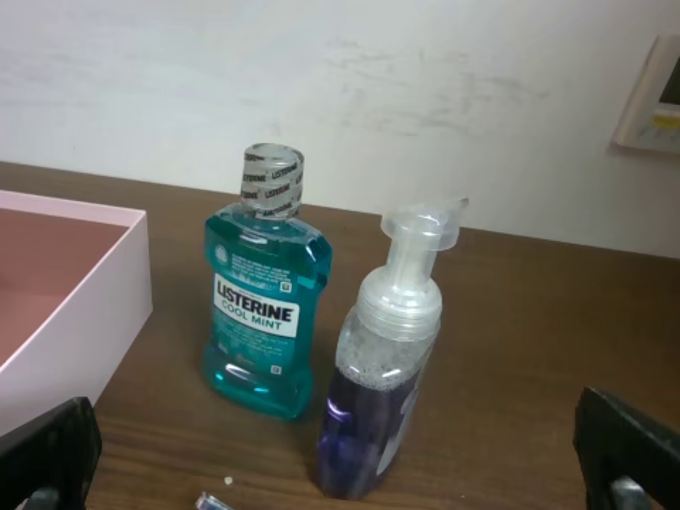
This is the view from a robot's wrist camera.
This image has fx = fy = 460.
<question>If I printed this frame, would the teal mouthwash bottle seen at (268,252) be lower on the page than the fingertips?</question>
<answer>No.</answer>
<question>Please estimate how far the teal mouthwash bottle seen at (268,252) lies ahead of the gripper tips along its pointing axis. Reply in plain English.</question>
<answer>The approach depth from the fingertips to the teal mouthwash bottle seen at (268,252) is about 0.151 metres.</answer>
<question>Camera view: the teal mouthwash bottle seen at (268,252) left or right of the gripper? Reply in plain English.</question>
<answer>The teal mouthwash bottle seen at (268,252) is positioned to the gripper's left.</answer>
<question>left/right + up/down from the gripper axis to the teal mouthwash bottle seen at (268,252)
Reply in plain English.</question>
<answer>To line the gripper up with the teal mouthwash bottle seen at (268,252) in its own frame, it should move 0.028 metres to the left and 0.030 metres down.</answer>
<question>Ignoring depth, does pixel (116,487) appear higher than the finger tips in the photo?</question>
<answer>No.</answer>
